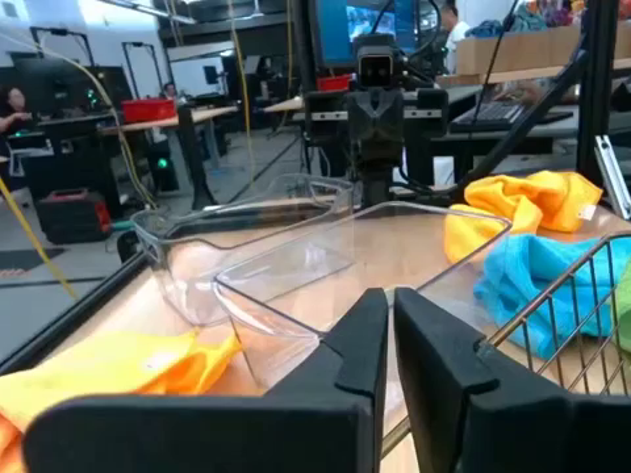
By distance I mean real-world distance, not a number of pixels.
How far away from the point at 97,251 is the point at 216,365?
3.614 m

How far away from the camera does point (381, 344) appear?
0.075 metres

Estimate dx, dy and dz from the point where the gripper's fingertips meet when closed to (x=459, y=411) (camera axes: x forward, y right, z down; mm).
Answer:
(-48, 2, 5)

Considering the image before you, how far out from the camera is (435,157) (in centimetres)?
121.0

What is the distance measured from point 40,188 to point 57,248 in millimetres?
721

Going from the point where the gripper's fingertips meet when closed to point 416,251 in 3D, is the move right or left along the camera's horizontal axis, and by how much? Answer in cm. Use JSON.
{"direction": "right", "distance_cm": 12.6}

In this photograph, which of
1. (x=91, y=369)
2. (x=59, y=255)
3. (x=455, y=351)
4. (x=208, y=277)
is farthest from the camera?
(x=59, y=255)

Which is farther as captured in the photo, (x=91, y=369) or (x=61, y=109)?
(x=61, y=109)

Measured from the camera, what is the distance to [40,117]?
4.068m

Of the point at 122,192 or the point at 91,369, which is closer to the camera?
the point at 91,369

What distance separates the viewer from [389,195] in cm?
76.2

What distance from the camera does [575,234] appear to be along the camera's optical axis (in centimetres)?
58.2

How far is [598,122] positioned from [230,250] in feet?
2.097

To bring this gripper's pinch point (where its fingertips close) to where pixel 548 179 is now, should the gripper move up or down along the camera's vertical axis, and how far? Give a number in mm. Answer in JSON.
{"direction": "up", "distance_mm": 104}

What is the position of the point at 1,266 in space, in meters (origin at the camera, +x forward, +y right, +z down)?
(3.488, -2.428, 0.232)

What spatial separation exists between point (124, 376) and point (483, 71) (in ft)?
8.125

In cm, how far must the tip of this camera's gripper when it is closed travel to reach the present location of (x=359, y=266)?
47.7

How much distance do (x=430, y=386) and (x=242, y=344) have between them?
345 mm

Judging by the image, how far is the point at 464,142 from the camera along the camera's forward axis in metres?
1.110

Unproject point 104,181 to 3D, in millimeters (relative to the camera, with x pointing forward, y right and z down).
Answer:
(4130, -1957, -508)

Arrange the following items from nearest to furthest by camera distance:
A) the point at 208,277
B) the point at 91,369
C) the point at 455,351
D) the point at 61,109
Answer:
the point at 455,351 → the point at 91,369 → the point at 208,277 → the point at 61,109

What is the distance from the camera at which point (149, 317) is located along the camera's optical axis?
0.537 m

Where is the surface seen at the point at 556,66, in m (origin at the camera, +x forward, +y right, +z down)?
(2.280, 1.355, -0.958)

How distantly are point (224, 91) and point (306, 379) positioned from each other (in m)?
5.794

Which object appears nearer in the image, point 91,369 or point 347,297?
point 91,369

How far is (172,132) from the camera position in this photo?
4913 mm

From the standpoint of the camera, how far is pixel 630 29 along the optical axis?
7.456ft
